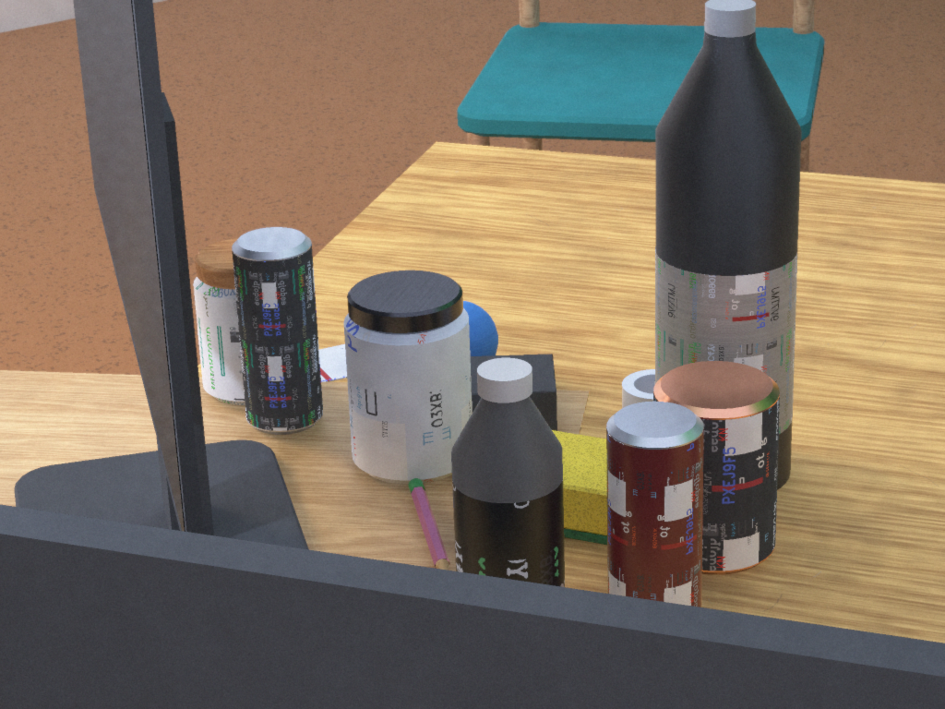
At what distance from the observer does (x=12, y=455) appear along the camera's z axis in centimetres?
146.1

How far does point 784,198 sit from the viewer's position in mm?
1302

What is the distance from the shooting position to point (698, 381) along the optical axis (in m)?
1.280

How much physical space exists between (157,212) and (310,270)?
48.0 centimetres

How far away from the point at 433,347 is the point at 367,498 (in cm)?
10.9

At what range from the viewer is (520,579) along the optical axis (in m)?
1.194

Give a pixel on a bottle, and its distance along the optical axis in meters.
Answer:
(729,214), 1.292 meters

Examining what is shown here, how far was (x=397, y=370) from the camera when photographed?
1364 millimetres

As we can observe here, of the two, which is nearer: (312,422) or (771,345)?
(771,345)

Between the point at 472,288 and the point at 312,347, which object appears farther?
the point at 472,288

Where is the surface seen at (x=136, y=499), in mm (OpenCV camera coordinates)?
(-214, 92, 1376)

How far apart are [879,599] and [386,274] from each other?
0.383 meters

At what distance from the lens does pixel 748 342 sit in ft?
4.358

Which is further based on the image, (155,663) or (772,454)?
(772,454)

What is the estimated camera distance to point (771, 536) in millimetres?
1297

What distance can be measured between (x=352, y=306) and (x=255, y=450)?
0.132 m

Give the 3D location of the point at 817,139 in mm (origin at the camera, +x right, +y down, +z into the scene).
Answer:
(628, -391, 3945)

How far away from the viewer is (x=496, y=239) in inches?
70.73
